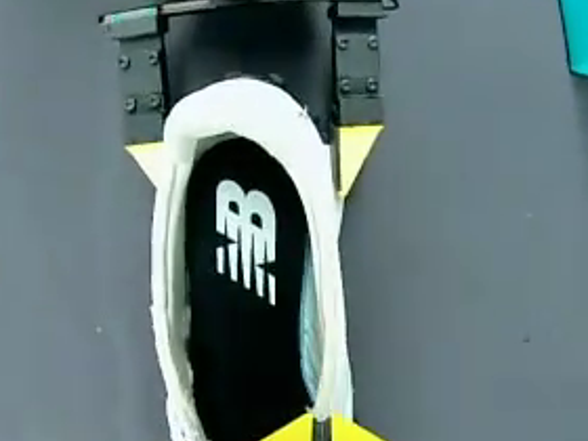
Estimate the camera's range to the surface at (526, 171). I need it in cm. I'd estimate 24.4 cm.
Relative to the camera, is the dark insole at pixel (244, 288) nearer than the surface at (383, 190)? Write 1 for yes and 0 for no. 1
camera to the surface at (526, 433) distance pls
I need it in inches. About 9.7 in.
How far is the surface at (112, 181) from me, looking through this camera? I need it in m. 0.253 m or so.
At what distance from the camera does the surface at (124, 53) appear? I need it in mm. It's 184 mm away.
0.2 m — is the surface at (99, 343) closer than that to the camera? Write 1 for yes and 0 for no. 0
